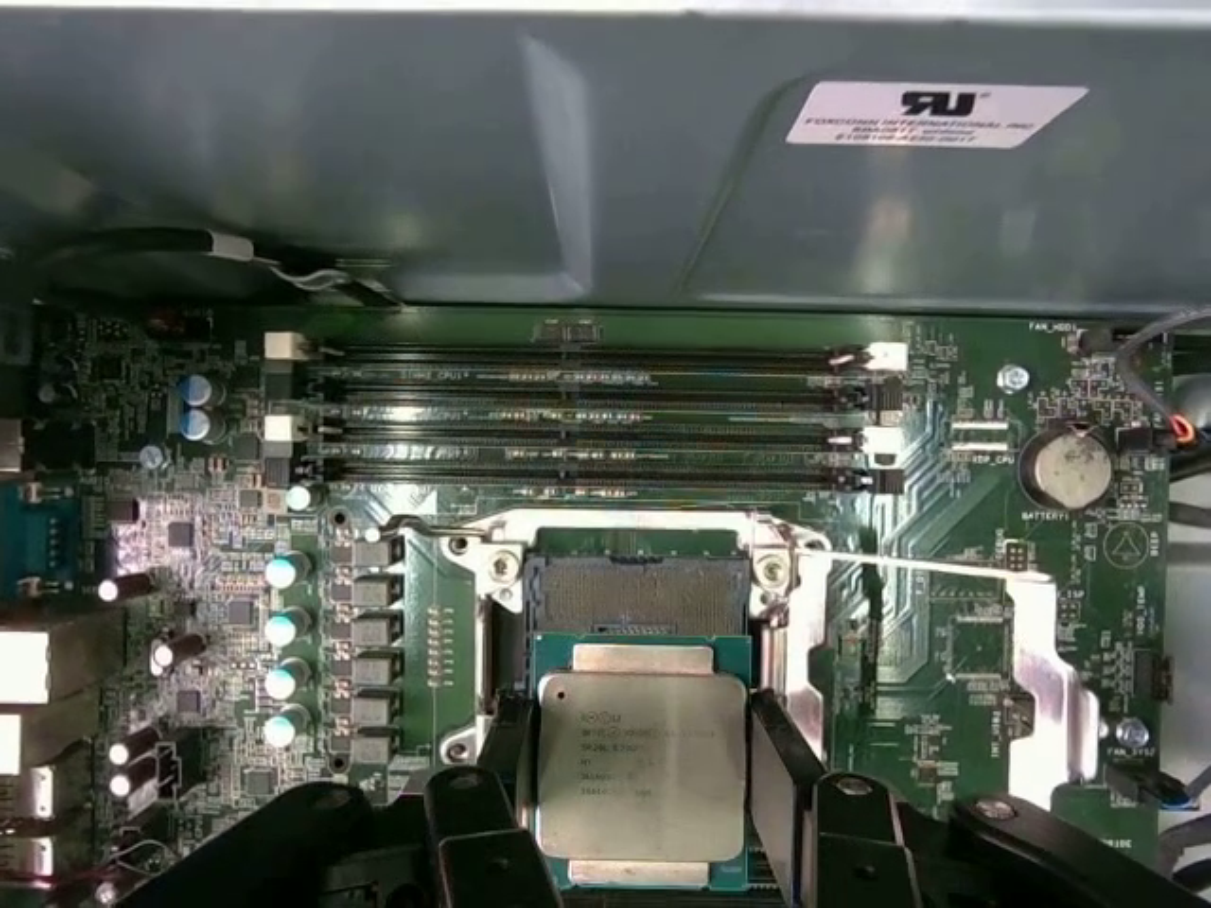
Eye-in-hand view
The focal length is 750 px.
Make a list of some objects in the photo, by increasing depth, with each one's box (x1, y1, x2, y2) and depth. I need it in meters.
- metal CPU socket: [535, 672, 747, 863]; 0.151 m
- cylindrical capacitor: [151, 634, 206, 670]; 0.190 m
- cylindrical capacitor: [97, 573, 155, 603]; 0.191 m
- cylindrical capacitor: [180, 409, 225, 445]; 0.192 m
- cylindrical capacitor: [176, 373, 225, 407]; 0.192 m
- cylindrical capacitor: [284, 482, 325, 513]; 0.193 m
- cylindrical capacitor: [265, 607, 312, 649]; 0.193 m
- black RAM slot: [339, 344, 870, 376]; 0.193 m
- cylindrical capacitor: [265, 550, 312, 590]; 0.193 m
- cylindrical capacitor: [263, 704, 310, 749]; 0.194 m
- cylindrical capacitor: [263, 658, 310, 702]; 0.194 m
- cylindrical capacitor: [108, 726, 161, 766]; 0.195 m
- cylindrical capacitor: [108, 757, 159, 798]; 0.195 m
- black RAM slot: [322, 460, 904, 494]; 0.198 m
- black RAM slot: [320, 382, 870, 412]; 0.198 m
- black RAM slot: [329, 422, 863, 454]; 0.199 m
- green computer motherboard: [26, 308, 1167, 861]; 0.201 m
- black cable: [1169, 501, 1211, 530]; 0.211 m

